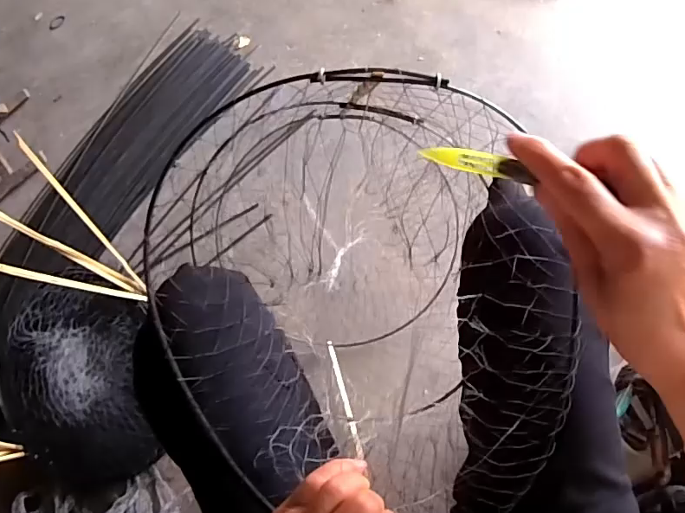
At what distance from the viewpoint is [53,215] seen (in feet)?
3.075

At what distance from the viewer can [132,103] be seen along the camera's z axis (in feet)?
3.322

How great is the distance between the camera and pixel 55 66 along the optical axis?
3.633 feet

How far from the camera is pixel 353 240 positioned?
770 mm

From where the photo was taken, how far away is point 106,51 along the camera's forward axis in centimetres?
109.6

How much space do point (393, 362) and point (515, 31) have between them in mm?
735

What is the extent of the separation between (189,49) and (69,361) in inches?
26.93

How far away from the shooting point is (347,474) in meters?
0.298

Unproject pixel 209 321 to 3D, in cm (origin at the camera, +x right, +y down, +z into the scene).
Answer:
(-9.8, 4.7, 38.4)

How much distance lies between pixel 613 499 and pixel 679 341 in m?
0.228

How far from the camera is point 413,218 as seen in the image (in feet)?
2.504

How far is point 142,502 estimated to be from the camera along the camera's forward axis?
727 millimetres

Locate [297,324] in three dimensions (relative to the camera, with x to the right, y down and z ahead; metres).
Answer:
(-0.070, 0.104, 0.814)

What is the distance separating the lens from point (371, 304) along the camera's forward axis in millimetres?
798

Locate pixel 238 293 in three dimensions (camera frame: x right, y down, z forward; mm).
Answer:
(-81, 28, 410)
